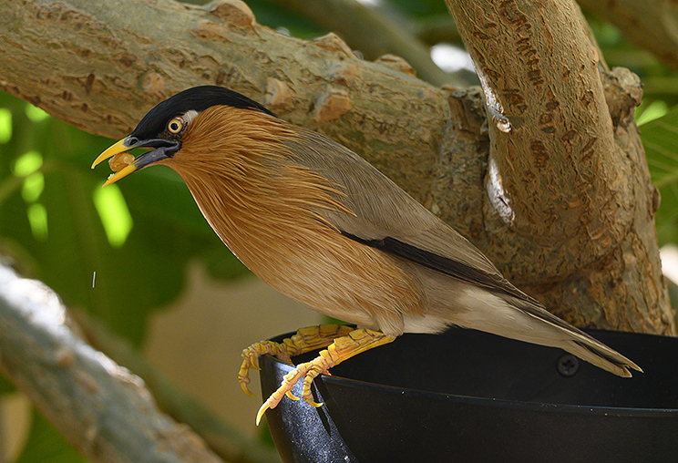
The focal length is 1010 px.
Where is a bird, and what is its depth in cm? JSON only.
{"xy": [333, 236], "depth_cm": 32.8}
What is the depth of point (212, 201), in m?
0.332
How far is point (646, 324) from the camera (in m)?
0.454
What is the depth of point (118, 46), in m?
0.407
